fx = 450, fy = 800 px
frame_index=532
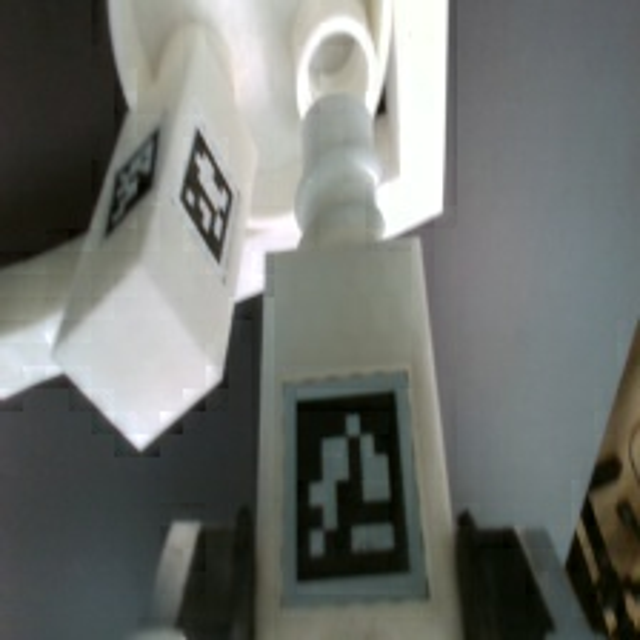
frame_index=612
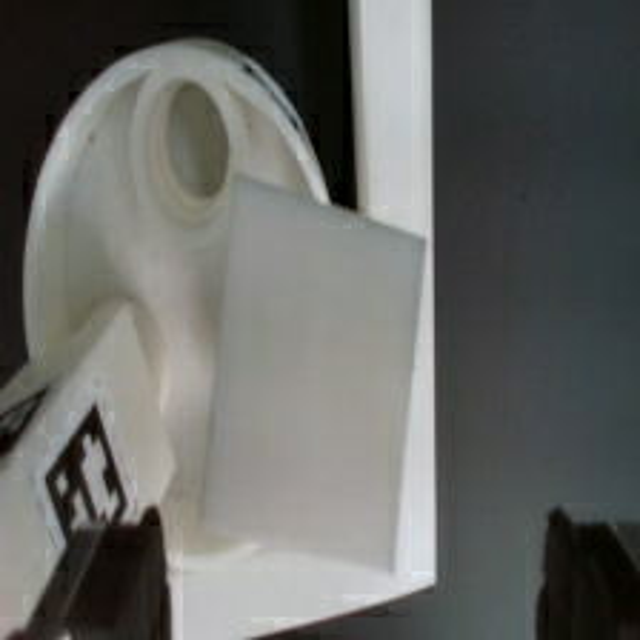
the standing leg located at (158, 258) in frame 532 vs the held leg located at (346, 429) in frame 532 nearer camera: the held leg
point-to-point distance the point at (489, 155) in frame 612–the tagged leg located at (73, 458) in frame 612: 5.7 in
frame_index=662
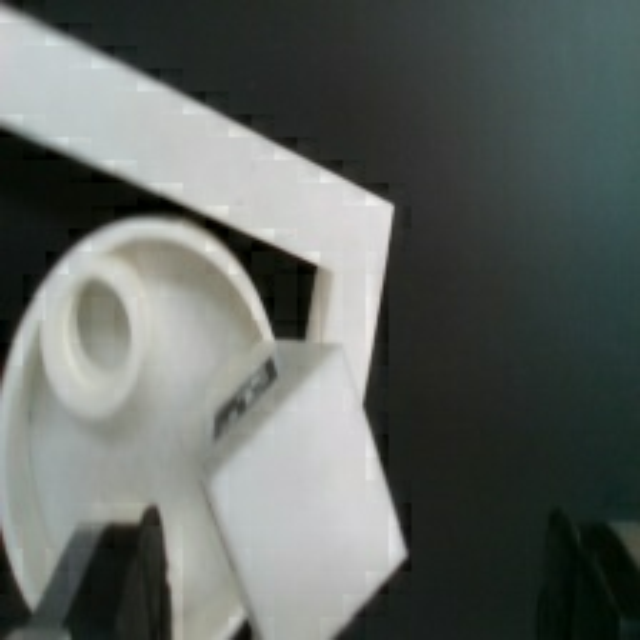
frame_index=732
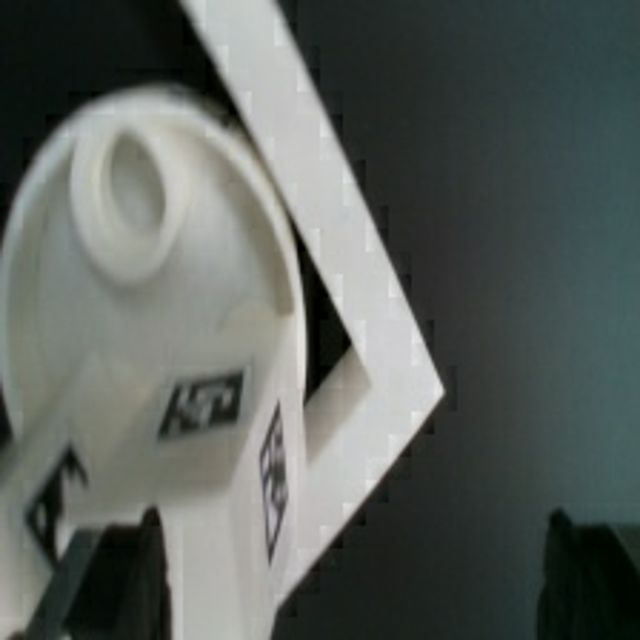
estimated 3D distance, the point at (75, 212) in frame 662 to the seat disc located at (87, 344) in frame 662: 1.1 in
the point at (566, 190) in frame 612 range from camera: 6.8 in
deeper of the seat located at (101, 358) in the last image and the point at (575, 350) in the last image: the point at (575, 350) in the last image
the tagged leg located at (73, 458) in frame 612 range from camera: 4.3 in
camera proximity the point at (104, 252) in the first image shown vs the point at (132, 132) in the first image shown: the point at (104, 252) in the first image shown
